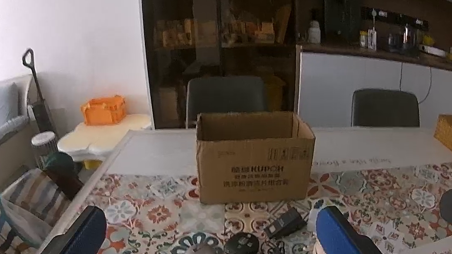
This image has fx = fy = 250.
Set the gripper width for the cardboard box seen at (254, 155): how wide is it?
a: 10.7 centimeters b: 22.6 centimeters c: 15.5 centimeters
b
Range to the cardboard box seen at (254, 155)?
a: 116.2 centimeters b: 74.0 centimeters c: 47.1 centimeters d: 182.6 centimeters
c
